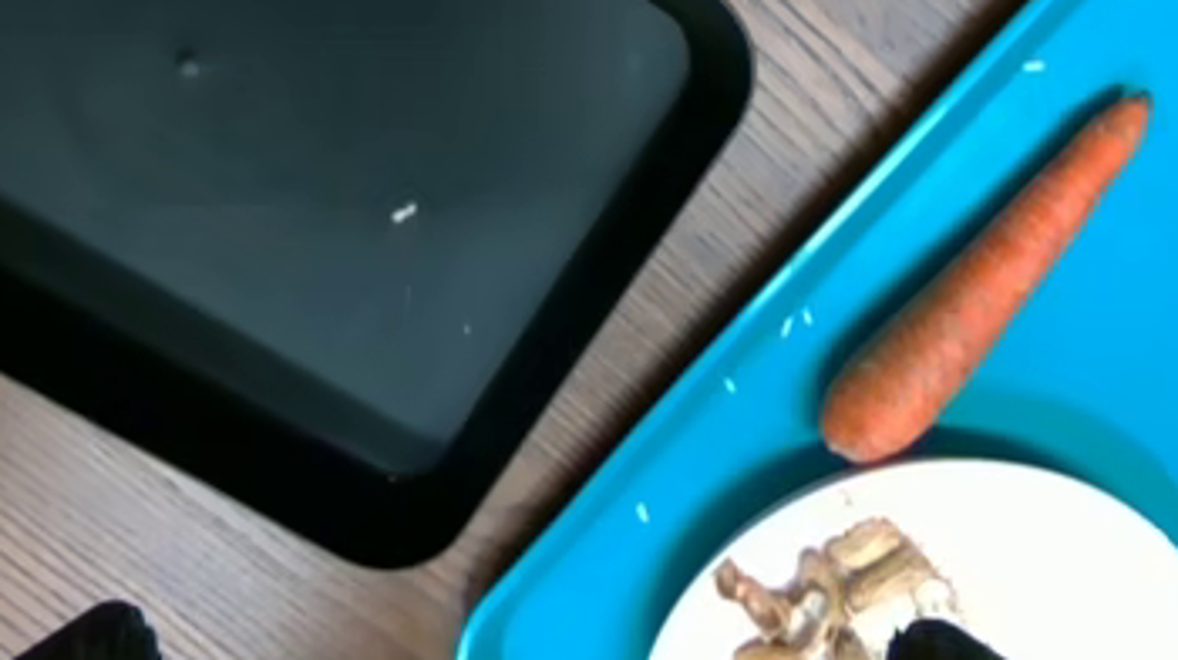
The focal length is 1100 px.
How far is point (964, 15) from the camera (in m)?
0.308
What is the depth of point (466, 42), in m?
0.309
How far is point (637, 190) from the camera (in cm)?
32.0
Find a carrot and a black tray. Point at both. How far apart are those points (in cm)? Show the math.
Carrot: pixel (893, 392), depth ≈ 31.0 cm
Black tray: pixel (68, 15), depth ≈ 30.8 cm
Gap across the image ≈ 25.7 cm
Depth gap = 31.0 − 30.8 = 0.2 cm
Distance = √(gap across the image² + depth gap²) = √(25.7² + 0.2²) = 25.7 cm
